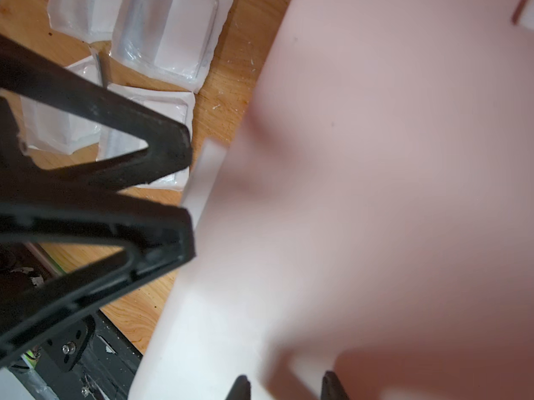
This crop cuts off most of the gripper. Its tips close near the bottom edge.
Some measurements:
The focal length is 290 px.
You point straight at the gauze near (166, 40) after moving 13 centimetres to the left and 12 centimetres up.
Projected onto the approach axis, the distance from the fingertips to the gauze near (166, 40) comes to 28 centimetres.
